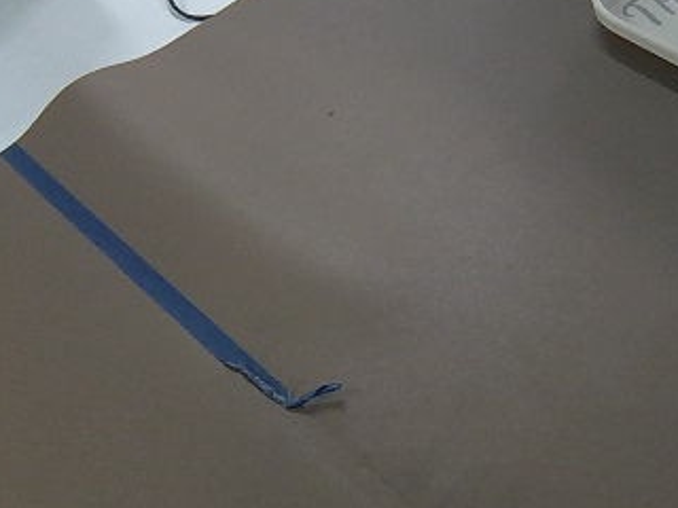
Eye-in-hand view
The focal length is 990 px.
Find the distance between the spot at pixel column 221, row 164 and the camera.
About 48 centimetres.
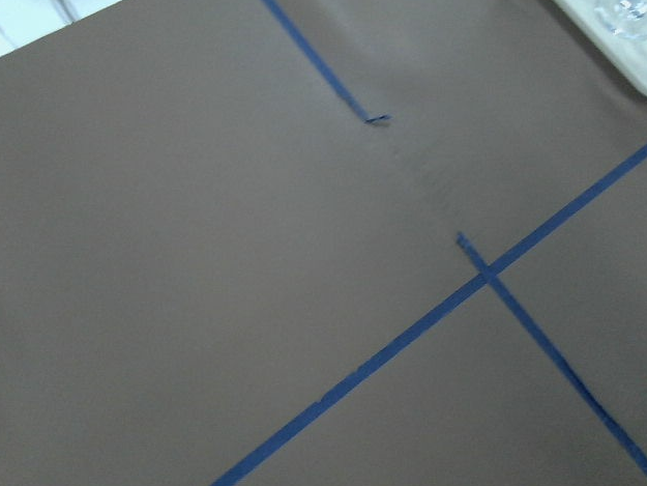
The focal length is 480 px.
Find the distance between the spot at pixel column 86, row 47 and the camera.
About 42 centimetres.
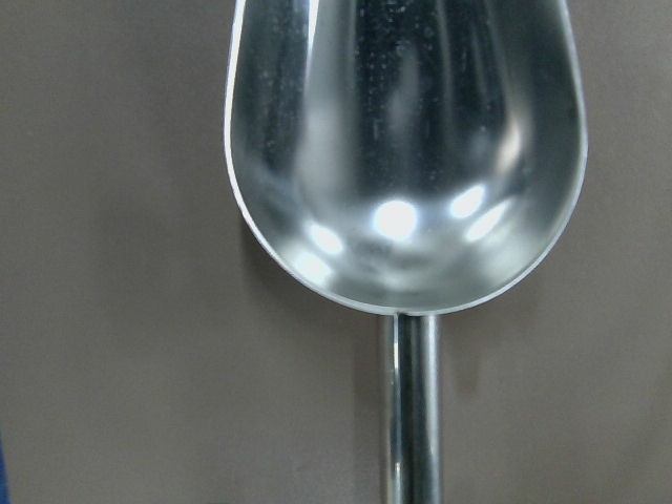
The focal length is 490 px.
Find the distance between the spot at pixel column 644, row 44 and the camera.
About 17 centimetres.
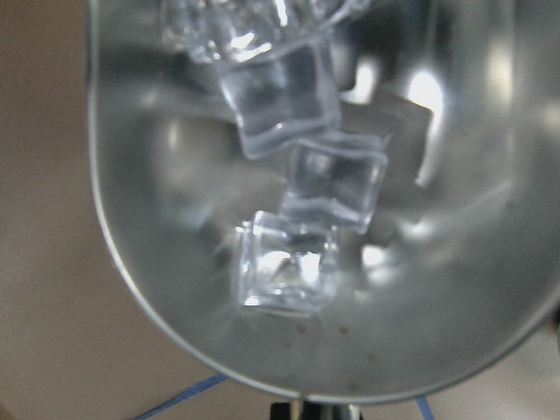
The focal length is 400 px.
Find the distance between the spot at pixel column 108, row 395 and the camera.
About 35 centimetres.
